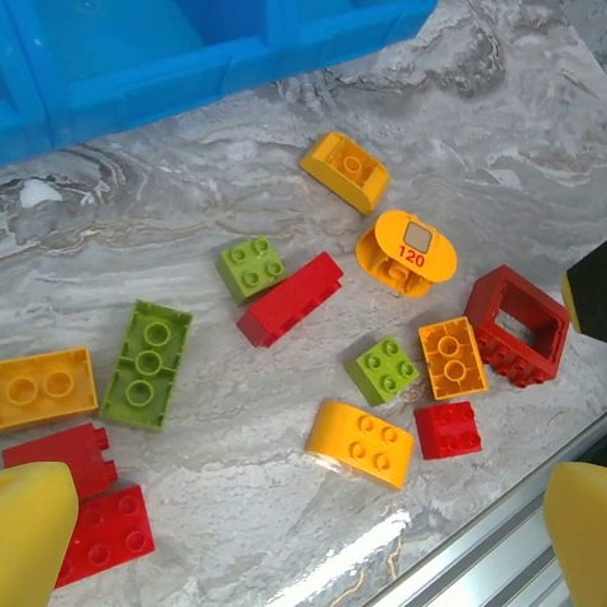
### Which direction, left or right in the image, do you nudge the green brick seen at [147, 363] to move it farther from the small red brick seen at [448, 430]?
left

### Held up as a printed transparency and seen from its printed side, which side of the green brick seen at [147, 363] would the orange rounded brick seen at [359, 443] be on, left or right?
right

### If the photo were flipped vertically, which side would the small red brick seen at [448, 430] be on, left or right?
right

